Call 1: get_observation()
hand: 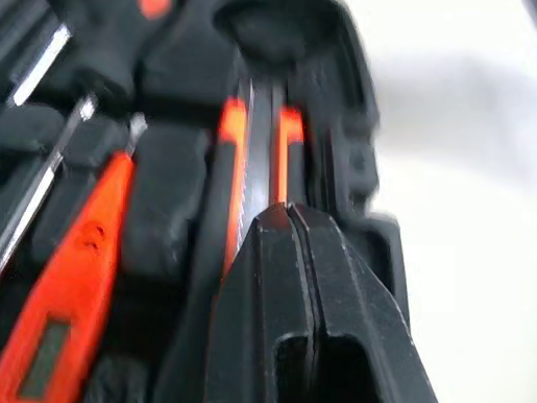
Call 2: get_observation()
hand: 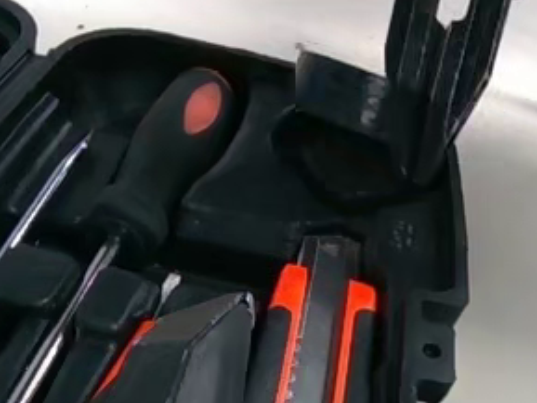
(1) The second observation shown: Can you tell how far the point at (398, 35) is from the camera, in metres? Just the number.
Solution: 0.231
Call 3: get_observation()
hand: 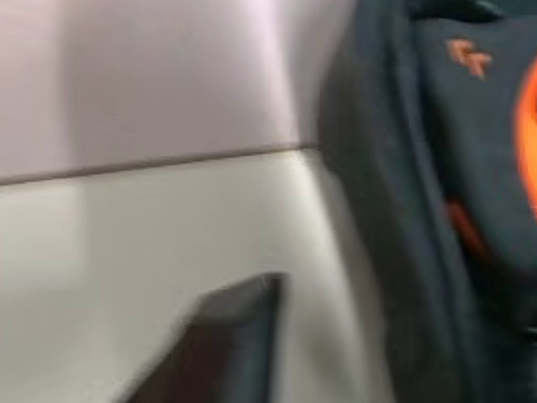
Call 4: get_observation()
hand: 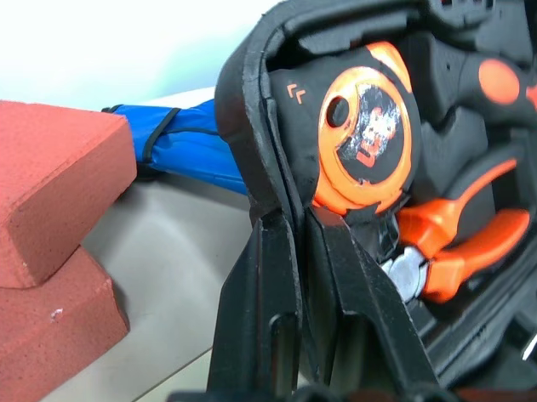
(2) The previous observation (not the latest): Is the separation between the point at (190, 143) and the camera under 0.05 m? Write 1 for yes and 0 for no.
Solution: 0
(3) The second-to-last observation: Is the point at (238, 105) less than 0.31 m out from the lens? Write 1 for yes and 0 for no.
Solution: 1
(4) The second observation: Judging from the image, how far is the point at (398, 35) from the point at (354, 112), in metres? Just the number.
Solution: 0.029
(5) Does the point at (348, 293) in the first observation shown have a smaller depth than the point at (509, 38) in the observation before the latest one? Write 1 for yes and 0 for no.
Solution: 1
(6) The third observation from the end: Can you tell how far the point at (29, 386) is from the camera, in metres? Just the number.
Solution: 0.163
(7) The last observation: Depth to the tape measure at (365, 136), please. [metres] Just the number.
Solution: 0.110
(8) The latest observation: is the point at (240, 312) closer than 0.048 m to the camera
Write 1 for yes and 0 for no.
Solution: 0
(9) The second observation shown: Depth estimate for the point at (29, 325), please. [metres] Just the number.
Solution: 0.175
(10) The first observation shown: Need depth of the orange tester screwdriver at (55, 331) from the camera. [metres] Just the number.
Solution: 0.083
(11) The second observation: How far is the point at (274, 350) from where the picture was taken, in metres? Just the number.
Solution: 0.169
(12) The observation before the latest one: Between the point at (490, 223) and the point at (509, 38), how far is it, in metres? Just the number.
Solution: 0.031
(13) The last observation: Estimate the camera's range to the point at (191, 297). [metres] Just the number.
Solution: 0.220
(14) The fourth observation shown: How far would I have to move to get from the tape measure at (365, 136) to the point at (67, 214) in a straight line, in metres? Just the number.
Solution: 0.138
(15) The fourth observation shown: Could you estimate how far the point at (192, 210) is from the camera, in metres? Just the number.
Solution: 0.287
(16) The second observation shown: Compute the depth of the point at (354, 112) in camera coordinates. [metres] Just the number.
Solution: 0.226
